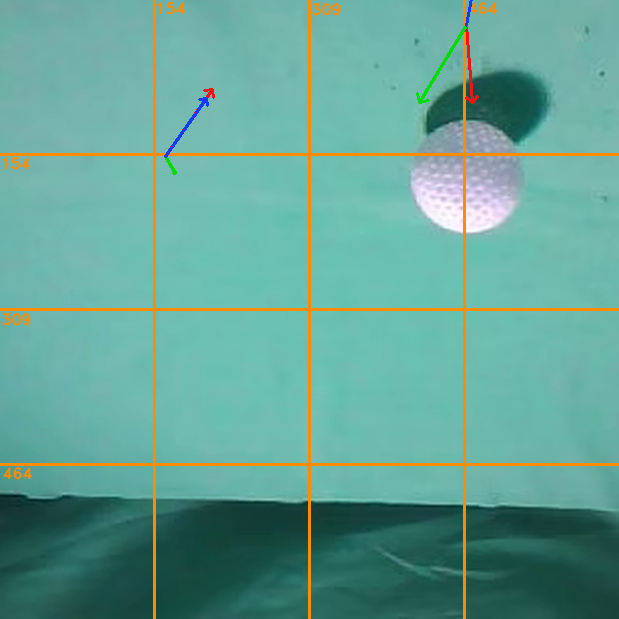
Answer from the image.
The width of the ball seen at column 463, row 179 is 0.04 metres.
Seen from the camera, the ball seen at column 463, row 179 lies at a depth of 0.33 metres.
